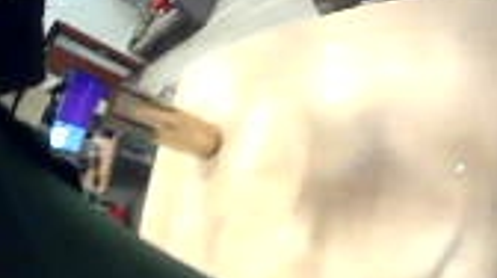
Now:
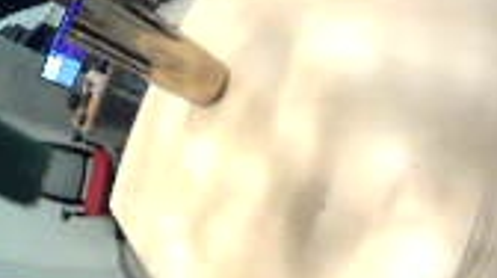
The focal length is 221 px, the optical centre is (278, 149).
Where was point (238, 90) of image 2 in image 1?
[231, 141]
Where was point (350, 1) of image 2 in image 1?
[296, 63]
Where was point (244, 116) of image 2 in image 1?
[236, 160]
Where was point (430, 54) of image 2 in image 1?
[350, 93]
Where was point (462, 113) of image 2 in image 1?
[374, 128]
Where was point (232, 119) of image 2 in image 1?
[230, 166]
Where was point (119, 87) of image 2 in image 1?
[122, 148]
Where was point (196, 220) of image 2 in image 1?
[214, 240]
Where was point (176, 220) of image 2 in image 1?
[198, 245]
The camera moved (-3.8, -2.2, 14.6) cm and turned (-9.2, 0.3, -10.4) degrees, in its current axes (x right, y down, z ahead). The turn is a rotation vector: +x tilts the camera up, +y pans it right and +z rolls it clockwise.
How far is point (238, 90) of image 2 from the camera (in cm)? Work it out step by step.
Match in image 1: (231, 141)
Lens distortion: small
With the camera's turn undone = (231, 141) rotated by (9.2, -0.3, 10.4) degrees = (234, 96)
Parallax in y = 96 - 90 = 6 px, too small to triangulate
Depth by eye: about 39.5 cm
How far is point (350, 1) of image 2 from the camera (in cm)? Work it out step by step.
Match in image 1: (296, 63)
Lens distortion: too large to triangulate
Depth by eye: about 31.9 cm
